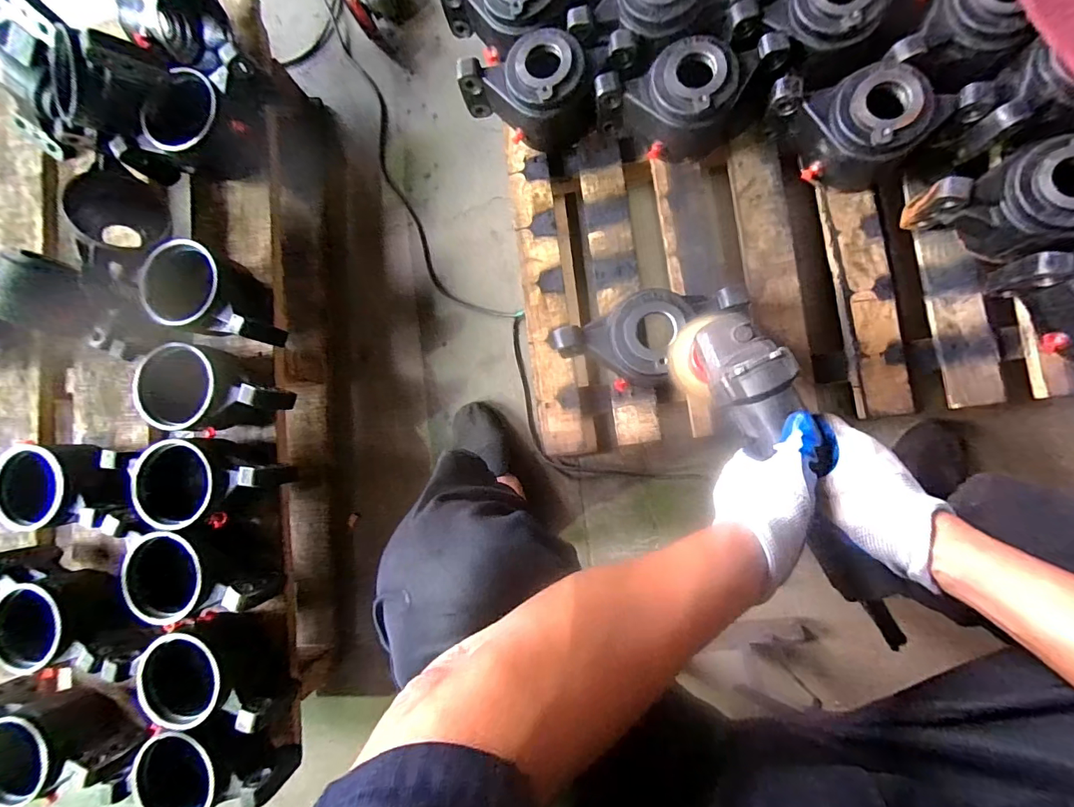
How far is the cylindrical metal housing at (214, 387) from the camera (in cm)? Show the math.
Endpoints: (133, 401), (296, 394)
Actual size ≈ 22.9 cm
Size in pixels = √((296 - 133)² + (401 - 394)²) = 163 px
Focal length ≈ 460 px
Distance from the camera = focal length · actual size / size in pixels = 460 · 22.9 / 163 = 64.6 cm
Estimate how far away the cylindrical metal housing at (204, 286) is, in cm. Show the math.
Endpoints: (140, 301), (288, 333)
Actual size ≈ 21.3 cm
Size in pixels = √((288 - 140)² + (333 - 301)²) = 151 px
Distance from the camera = focal length · actual size / size in pixels = 460 · 21.3 / 151 = 64.9 cm
